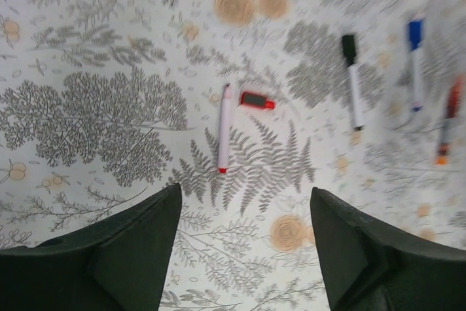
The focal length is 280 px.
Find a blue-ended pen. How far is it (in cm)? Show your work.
Position in the image: (415, 24)
Endpoints: (415, 20), (417, 111)
Size in pixels = sqrt((417 - 415)^2 + (111 - 20)^2) = 91 px
Physical size: about 10.4 cm
Depth = focal length * physical size / size in pixels = 280 * 10.4 / 91 = 32.0 cm
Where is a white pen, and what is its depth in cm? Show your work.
Position in the image: (227, 98)
Endpoints: (223, 173), (227, 83)
Size in pixels = sqrt((227 - 223)^2 + (173 - 83)^2) = 90 px
Physical size: about 8.6 cm
Depth = focal length * physical size / size in pixels = 280 * 8.6 / 90 = 26.8 cm
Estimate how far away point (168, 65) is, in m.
0.261
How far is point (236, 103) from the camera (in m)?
0.280
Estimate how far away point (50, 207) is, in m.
0.241
